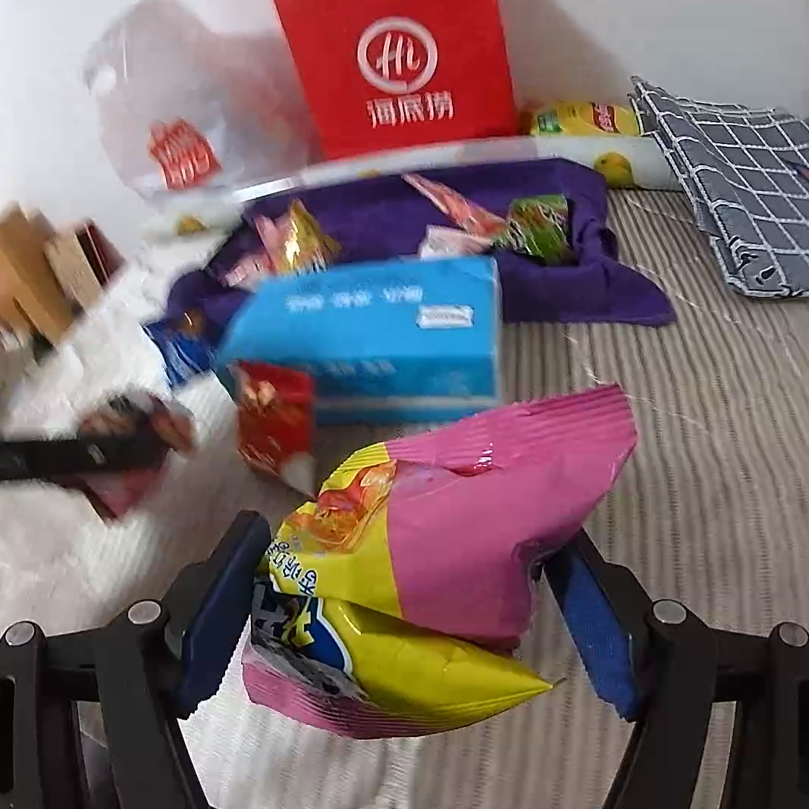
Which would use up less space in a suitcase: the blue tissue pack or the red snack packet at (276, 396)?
the red snack packet

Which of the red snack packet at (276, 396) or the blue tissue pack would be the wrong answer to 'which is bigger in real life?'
the red snack packet

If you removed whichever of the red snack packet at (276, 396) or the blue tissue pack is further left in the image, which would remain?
the blue tissue pack

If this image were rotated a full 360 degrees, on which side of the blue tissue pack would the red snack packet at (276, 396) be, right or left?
left

